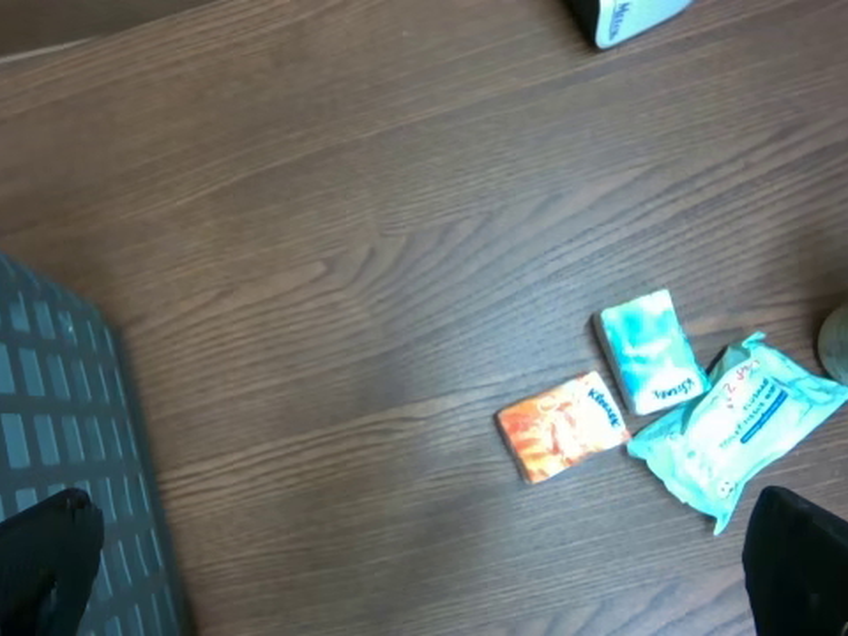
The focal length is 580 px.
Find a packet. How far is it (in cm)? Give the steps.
Location: (718, 439)
Edge pixels: (671, 491), (794, 363)
Apparent size = sqrt((794 - 671)**2 + (491 - 363)**2) = 178 px
Physical size ~ 11.7 cm
Distance = focal length * physical size / apparent size = 580 * 11.7 / 178 = 38.1 cm
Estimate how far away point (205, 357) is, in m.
0.439
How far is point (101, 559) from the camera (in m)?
0.092
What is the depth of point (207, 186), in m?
0.463
